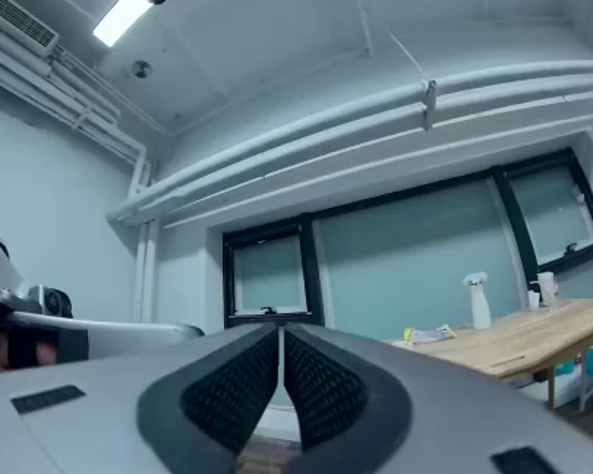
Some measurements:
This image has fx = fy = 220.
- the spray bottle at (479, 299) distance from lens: 0.95m.
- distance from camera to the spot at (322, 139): 1.31m.
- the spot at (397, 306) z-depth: 1.55m.
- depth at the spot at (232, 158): 1.35m.
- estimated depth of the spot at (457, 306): 1.39m.
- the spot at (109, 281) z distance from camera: 1.81m.
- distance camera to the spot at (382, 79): 1.52m.
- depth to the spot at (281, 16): 1.37m.
